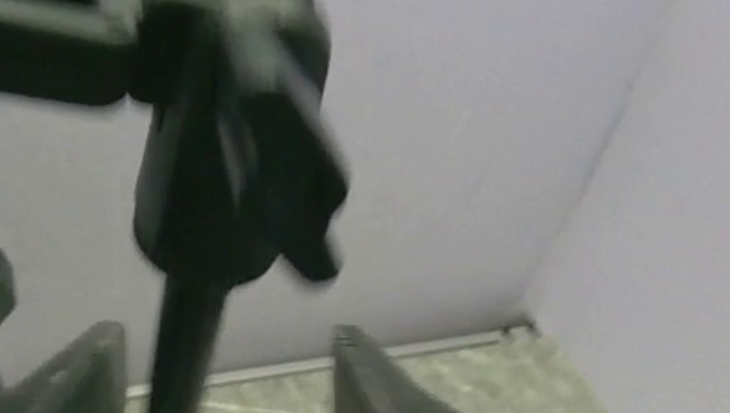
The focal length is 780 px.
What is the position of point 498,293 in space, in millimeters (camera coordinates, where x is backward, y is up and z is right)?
(-786, -86, 127)

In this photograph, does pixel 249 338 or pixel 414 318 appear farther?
pixel 414 318

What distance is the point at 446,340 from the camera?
759mm

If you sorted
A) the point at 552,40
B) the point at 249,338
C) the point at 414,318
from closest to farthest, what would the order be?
the point at 552,40, the point at 249,338, the point at 414,318

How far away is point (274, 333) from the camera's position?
0.682m

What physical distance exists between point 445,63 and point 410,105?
0.038 metres

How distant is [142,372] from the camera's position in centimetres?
64.1

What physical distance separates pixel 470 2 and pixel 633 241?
10.33 inches

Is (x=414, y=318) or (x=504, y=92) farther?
(x=414, y=318)

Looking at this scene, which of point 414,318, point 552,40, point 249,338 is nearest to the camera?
point 552,40

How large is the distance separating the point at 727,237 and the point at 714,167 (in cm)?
5.3

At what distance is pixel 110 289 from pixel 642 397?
0.450 metres

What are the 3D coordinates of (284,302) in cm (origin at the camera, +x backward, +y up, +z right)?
(-66.4, -8.2, -7.0)

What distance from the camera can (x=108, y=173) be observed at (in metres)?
0.517

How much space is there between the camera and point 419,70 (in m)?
0.577

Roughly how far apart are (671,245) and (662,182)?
0.051 metres

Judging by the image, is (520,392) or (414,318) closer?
(520,392)

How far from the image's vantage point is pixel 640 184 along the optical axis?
2.241 feet

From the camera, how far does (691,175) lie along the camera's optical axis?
0.637m

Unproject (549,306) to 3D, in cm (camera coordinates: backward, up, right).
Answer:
(-78.8, -9.8, 17.5)

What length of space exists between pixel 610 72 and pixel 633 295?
0.187 metres

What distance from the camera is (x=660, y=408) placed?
0.667m

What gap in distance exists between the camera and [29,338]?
57.4cm
